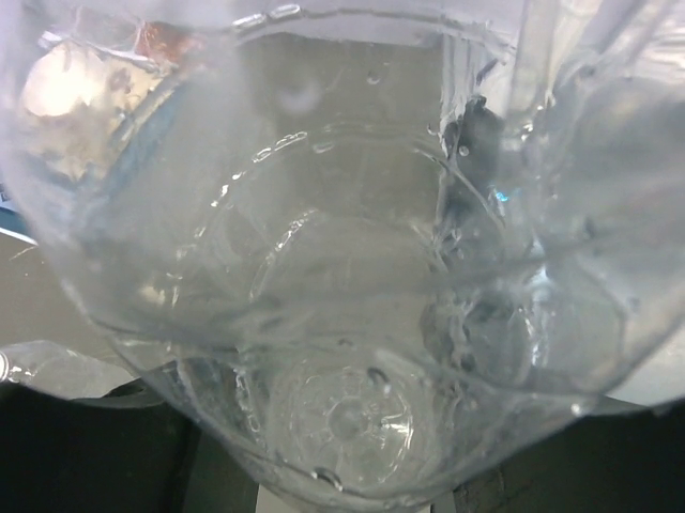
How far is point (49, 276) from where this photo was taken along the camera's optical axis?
49.5 centimetres

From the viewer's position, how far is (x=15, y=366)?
0.282m

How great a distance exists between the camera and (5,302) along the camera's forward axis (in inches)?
18.89

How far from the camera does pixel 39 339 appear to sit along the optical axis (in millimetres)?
464

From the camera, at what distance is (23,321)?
47.2cm

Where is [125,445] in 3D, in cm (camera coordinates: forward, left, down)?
(4.5, 2.4, 2.1)

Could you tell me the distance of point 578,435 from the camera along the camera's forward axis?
1.65 inches

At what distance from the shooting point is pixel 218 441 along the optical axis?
0.220 ft

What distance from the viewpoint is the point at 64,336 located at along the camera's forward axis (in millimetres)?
467

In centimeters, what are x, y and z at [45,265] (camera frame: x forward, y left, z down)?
(50.2, 36.7, 1.0)

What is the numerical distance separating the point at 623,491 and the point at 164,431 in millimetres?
46

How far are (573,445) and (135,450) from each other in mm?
48

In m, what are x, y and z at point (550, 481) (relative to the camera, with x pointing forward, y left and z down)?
(0.048, -0.023, 0.026)

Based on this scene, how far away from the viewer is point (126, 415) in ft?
0.145
